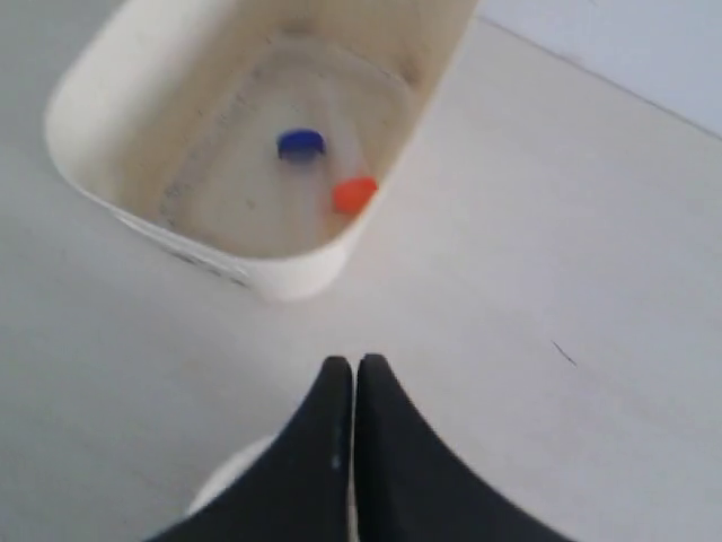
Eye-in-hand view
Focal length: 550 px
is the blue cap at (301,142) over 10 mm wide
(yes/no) Yes.
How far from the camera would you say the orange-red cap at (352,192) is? 405 mm.
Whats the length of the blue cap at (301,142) 38 mm.
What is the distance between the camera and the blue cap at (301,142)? 432 mm.
